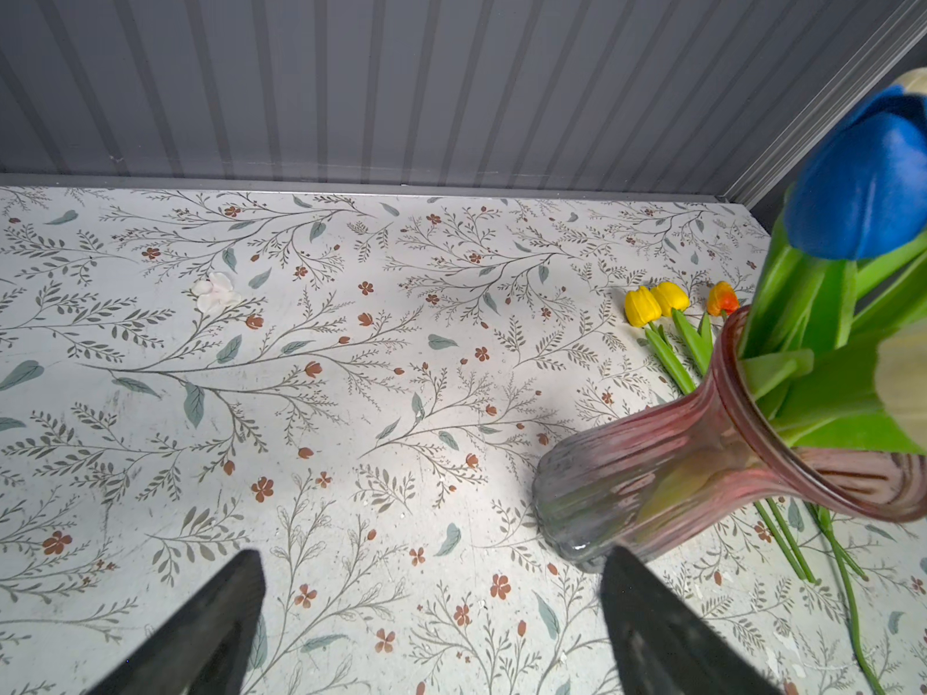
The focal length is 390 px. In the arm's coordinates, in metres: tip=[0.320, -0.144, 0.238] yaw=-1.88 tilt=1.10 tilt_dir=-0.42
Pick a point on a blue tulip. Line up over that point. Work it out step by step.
Blue tulip: pixel (873, 182)
Going straight down, the gripper lands at: (366, 618)
Gap right in the image ~ 0.112 m
Gap up in the image ~ 0.083 m
Image right, in the arm's axes = (cos(yaw), sin(yaw)) = (cos(-1.88), sin(-1.88)) = (-0.304, -0.953)
Image up, in the arm's axes = (-sin(yaw), cos(yaw)) = (0.953, -0.304)
Move = gap right * image right + gap up * image up = 0.112 * (-0.304, -0.953) + 0.083 * (0.953, -0.304) = (0.045, -0.132) m
Target = tip + move = (0.320, -0.144) + (0.045, -0.132) = (0.365, -0.276) m
Length of the move = sqrt(0.045**2 + (-0.132)**2) = 0.139 m
Lined up to begin with (within 0.02 m)? 0.139 >= 0.02, so no
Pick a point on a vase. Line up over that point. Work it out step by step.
Vase: pixel (645, 479)
Going straight down, the gripper lands at: (366, 618)
Gap right in the image ~ 0.150 m
Gap up in the image ~ 0.059 m
Image right, in the arm's axes = (cos(yaw), sin(yaw)) = (cos(-1.88), sin(-1.88)) = (-0.304, -0.953)
Image up, in the arm's axes = (-sin(yaw), cos(yaw)) = (0.953, -0.304)
Move = gap right * image right + gap up * image up = 0.150 * (-0.304, -0.953) + 0.059 * (0.953, -0.304) = (0.011, -0.161) m
Target = tip + move = (0.320, -0.144) + (0.011, -0.161) = (0.331, -0.305) m
Length of the move = sqrt(0.011**2 + (-0.161)**2) = 0.161 m
Lined up to begin with (within 0.02 m)? 0.161 >= 0.02, so no
